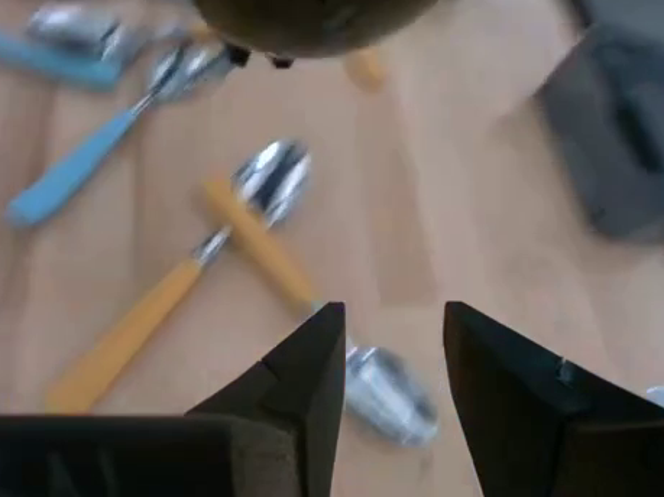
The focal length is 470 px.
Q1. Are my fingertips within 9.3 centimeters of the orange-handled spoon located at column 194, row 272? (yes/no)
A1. No

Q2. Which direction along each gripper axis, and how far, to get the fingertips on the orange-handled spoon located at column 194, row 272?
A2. 9.2 centimeters left, 4.7 centimeters down, 12.8 centimeters forward

